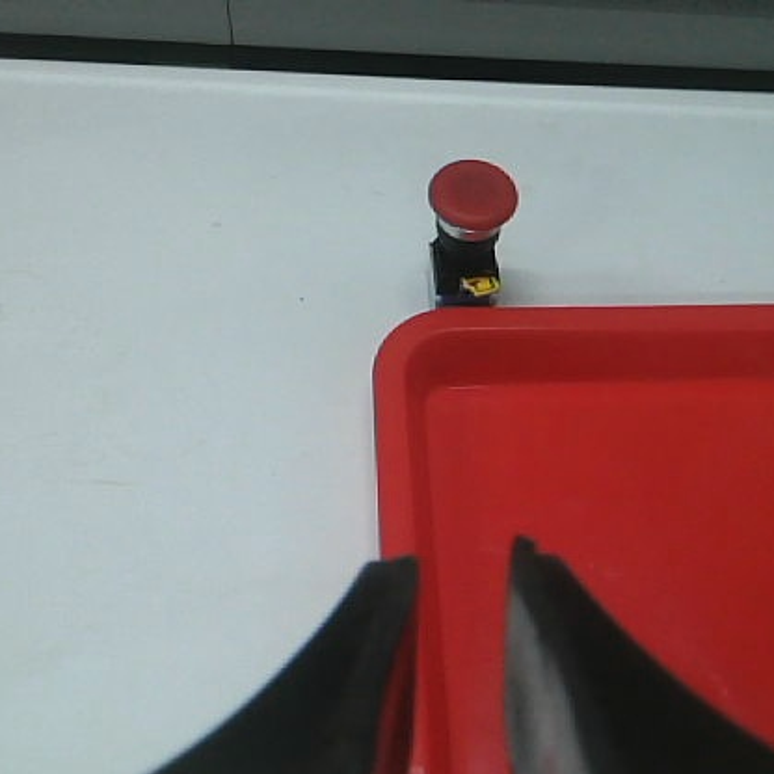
the red button width (real) = 4 centimetres
3D dist the red tray seen at (x=767, y=484) to the red button seen at (x=473, y=194) = 18 centimetres
